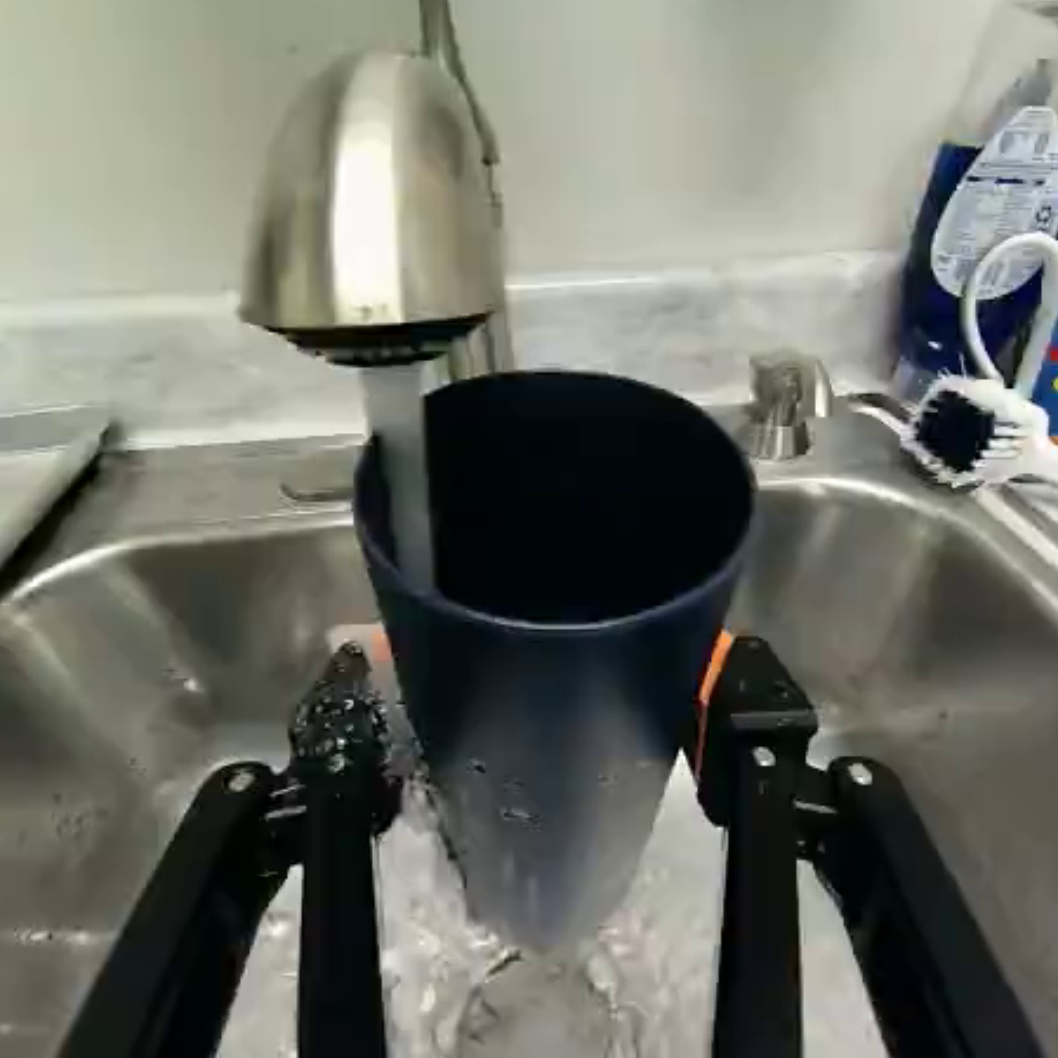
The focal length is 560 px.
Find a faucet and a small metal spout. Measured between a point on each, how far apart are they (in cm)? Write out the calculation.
Faucet: pixel (371, 210), depth ~ 10.0 cm
Small metal spout: pixel (783, 406), depth ~ 35.9 cm
Offset across the image ~ 18.4 cm
Depth offset = 35.9 - 10.0 = 25.9 cm
Distance = sqrt(offset across the image**2 + depth offset**2) = sqrt(18.4**2 + 25.9**2) = 31.8 cm
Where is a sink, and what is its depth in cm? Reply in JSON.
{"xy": [173, 660], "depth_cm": 35.1}
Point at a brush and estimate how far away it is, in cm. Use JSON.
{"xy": [976, 432], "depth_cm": 31.3}
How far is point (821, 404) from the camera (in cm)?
35.4
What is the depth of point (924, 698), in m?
0.344
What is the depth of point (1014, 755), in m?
0.287
